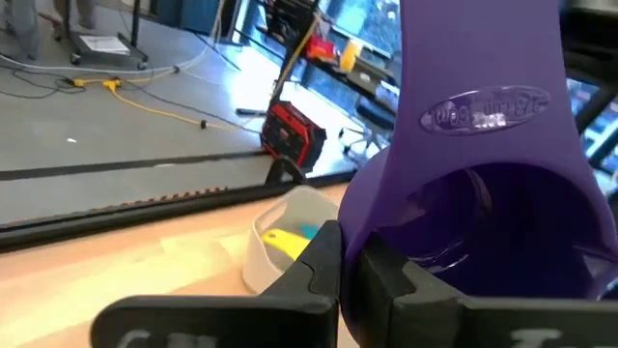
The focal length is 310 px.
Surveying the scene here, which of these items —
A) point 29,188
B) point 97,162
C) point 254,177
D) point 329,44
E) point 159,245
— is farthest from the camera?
point 329,44

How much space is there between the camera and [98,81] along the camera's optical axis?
2.45 metres

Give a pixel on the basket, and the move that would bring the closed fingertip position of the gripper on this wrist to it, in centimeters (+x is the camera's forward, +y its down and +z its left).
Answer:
(281, 217), offset (30.7, 3.4, 5.1)

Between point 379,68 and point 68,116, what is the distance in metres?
2.00

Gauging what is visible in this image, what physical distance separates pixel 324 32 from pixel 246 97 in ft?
3.79

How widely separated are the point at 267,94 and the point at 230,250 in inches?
136.75

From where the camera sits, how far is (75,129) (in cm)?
189.4

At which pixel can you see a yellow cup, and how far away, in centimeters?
(285, 245), 36.7 centimeters

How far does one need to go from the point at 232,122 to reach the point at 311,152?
0.92 metres

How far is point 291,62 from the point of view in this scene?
2.53 metres

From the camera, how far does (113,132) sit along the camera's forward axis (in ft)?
6.56

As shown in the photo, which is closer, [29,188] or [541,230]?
[541,230]

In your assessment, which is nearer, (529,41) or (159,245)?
(529,41)

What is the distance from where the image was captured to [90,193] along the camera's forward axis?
1.52 m

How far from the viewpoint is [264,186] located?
0.52 m

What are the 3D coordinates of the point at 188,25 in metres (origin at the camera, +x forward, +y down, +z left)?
(4.021, -1.975, 1.597)

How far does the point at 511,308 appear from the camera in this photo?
1.38 inches

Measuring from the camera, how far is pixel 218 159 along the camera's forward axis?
2.21m

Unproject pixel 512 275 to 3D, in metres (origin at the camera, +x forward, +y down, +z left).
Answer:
(0.118, 0.037, -0.076)
